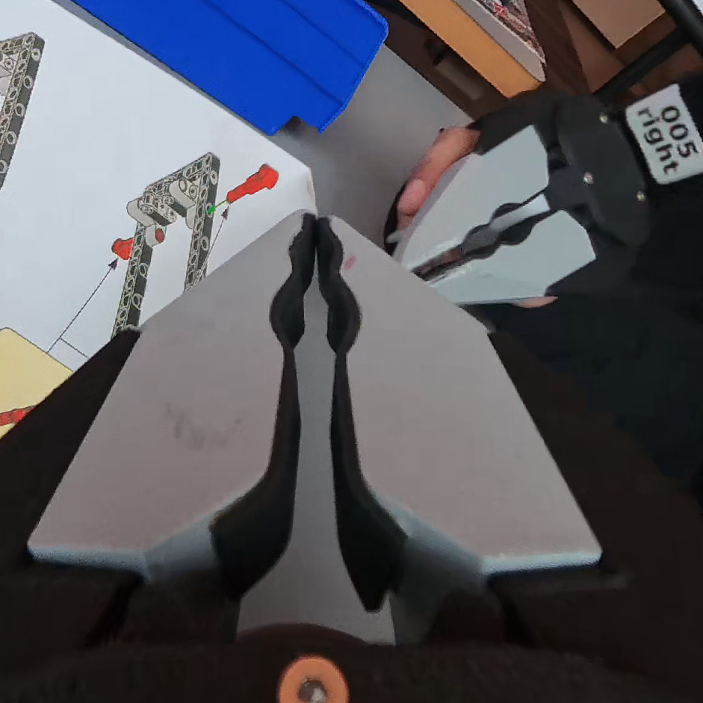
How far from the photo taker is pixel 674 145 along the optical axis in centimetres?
26.3

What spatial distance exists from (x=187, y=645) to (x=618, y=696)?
0.121 ft

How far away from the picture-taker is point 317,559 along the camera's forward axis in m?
0.25

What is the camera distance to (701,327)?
1.505 feet

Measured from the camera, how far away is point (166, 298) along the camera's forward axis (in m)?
0.24

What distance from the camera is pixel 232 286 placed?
0.341ft

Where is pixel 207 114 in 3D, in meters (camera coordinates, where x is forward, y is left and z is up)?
(0.315, 0.081, 0.132)

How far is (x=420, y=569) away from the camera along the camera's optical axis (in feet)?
0.24

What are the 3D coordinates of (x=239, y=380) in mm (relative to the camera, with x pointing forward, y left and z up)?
(87, 16, -4)

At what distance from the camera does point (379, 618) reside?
0.845 feet

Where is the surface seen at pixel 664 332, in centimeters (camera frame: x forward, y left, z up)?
(43.7, -21.7, 1.7)

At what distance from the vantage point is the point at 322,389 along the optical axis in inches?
11.44

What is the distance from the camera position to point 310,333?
300mm
